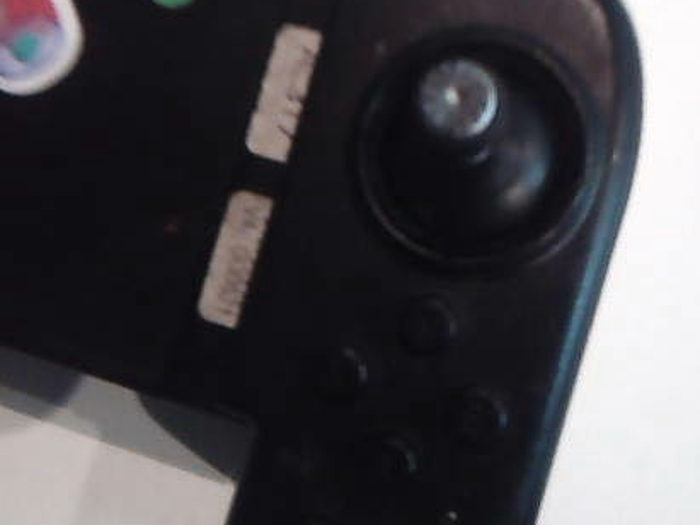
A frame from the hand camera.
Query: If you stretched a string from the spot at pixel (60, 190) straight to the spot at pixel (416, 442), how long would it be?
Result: 2.6 inches.
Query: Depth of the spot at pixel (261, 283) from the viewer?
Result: 4.2 inches.
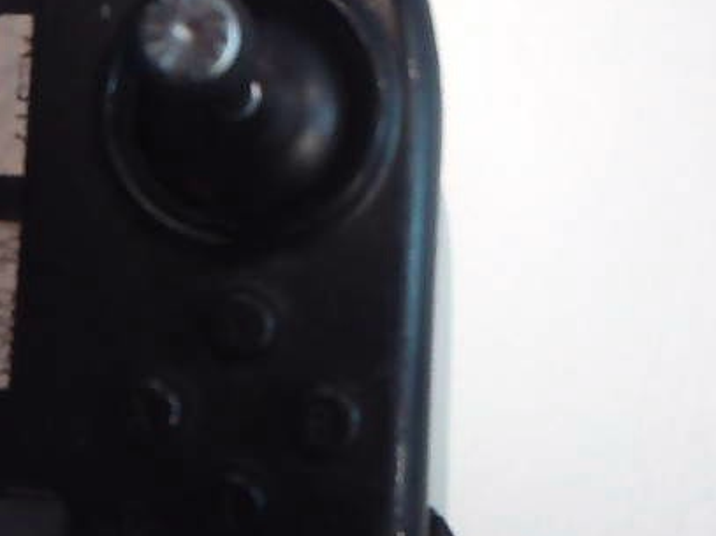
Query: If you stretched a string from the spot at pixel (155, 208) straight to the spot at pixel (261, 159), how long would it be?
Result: 0.5 inches.
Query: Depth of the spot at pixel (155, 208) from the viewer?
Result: 3.3 inches.
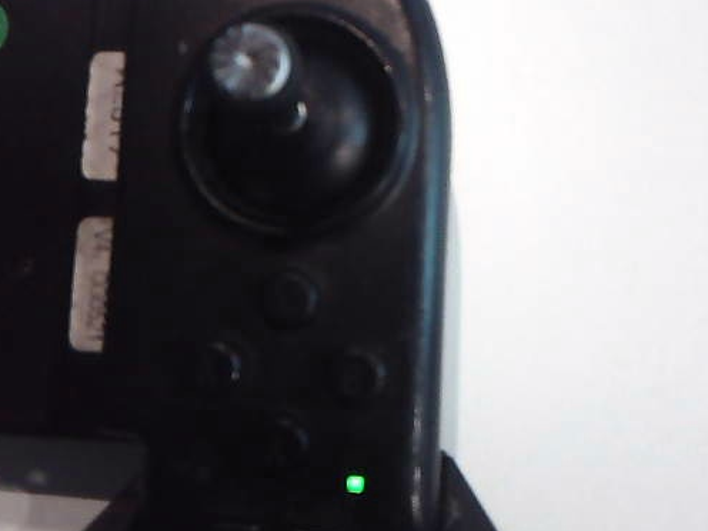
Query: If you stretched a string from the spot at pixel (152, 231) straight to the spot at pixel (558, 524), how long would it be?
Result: 3.6 inches.
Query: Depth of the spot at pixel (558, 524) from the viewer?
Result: 4.8 inches.
